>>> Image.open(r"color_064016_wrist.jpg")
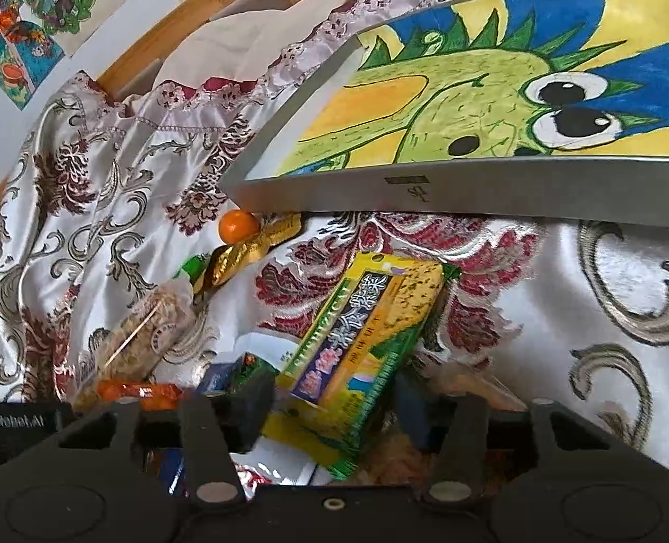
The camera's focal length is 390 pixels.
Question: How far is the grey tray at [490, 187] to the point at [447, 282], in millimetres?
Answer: 51 mm

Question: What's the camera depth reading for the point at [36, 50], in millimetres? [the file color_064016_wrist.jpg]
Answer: 606 mm

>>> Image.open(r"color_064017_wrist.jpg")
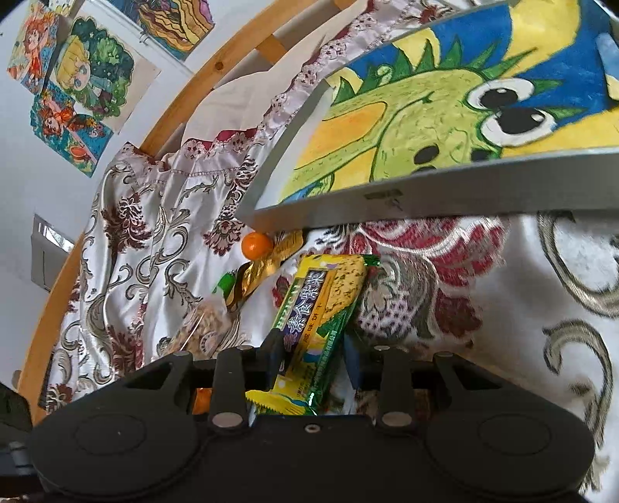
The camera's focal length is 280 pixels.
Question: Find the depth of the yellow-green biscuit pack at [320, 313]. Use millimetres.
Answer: 150 mm

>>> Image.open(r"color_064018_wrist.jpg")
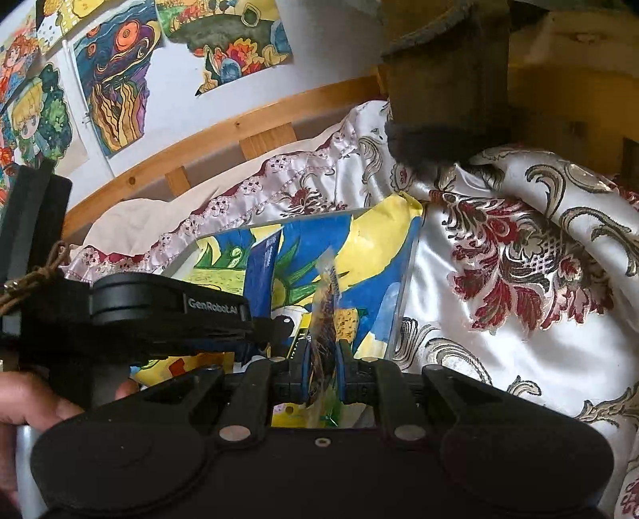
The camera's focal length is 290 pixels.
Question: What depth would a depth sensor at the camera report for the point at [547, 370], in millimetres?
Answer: 155 mm

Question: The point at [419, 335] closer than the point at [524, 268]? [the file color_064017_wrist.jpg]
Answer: no

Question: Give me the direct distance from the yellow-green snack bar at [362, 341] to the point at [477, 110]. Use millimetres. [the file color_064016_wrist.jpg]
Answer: 166 mm

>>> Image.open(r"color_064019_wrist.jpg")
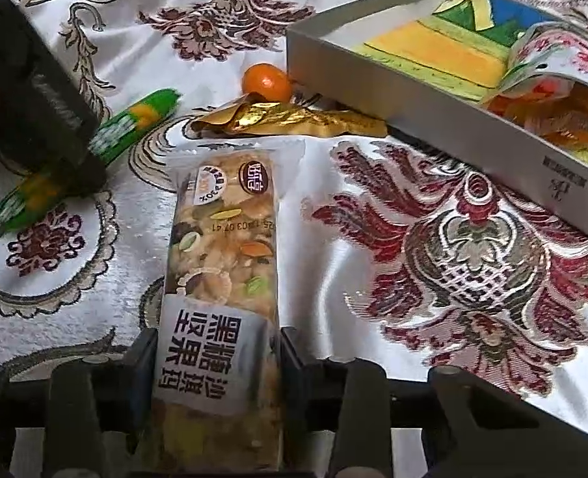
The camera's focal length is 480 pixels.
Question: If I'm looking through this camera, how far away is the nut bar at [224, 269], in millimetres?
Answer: 137 mm

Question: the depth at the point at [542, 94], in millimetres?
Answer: 219 mm

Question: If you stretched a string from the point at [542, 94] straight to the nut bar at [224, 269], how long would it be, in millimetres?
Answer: 189 mm

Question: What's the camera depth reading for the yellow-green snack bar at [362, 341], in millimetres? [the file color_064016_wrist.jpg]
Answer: 170 mm

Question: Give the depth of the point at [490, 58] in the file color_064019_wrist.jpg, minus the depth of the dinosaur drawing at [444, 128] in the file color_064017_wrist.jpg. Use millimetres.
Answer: 186 mm

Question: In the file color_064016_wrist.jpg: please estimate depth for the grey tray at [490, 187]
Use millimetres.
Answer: 157 mm

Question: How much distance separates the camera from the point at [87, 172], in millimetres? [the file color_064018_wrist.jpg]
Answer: 582 mm

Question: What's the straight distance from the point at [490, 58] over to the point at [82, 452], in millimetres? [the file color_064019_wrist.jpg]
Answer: 398 mm

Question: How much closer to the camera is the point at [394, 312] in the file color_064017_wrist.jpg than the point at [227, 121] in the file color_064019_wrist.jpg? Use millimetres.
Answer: 102 mm

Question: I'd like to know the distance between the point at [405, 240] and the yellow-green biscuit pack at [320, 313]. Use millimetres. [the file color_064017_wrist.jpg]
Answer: 66 mm

